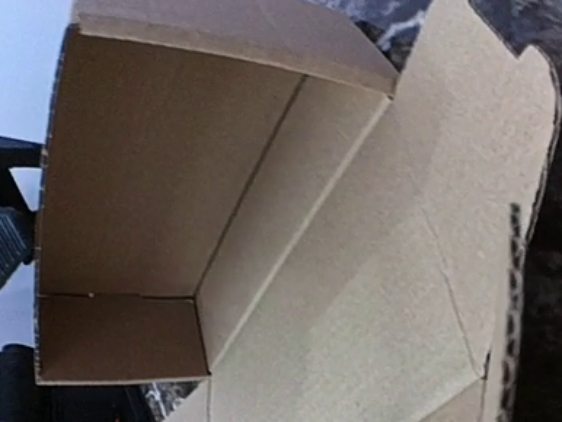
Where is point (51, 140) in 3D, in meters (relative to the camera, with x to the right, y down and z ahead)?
(-0.078, -0.025, 0.158)

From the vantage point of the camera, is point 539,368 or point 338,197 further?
point 338,197

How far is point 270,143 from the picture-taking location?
0.620 feet

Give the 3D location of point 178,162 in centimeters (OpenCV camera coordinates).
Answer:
(-3.8, -1.8, 18.3)

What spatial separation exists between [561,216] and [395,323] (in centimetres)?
4.8

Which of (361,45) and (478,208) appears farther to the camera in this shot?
(361,45)

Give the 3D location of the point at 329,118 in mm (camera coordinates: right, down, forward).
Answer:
(15, -30, 160)

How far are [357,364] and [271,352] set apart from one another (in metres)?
0.053

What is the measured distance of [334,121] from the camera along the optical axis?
158mm

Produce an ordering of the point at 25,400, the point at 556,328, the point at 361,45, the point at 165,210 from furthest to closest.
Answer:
the point at 25,400
the point at 165,210
the point at 361,45
the point at 556,328

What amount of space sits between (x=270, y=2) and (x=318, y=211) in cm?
6.9

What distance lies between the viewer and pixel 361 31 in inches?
6.33

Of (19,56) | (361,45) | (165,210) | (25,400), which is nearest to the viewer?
(361,45)

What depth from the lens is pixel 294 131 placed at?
0.177 metres

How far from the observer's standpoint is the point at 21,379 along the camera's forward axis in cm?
38.6

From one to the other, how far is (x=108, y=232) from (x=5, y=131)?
1.590ft

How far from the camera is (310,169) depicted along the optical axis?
0.546 ft

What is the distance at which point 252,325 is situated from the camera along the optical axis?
190mm

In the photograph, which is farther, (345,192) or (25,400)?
(25,400)

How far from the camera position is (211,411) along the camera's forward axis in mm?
217

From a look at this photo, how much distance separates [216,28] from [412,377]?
0.312 feet

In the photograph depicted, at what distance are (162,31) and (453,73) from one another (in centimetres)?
6.9

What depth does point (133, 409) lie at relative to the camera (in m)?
0.401
